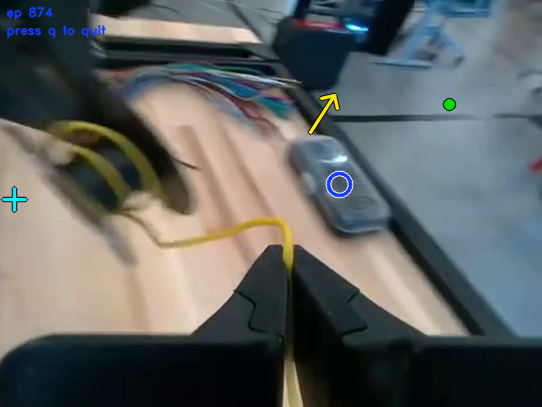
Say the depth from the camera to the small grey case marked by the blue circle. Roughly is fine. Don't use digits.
forty-four centimetres
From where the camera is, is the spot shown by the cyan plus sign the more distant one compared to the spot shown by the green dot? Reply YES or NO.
NO
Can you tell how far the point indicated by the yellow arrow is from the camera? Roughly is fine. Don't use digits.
two hundred forty-seven centimetres
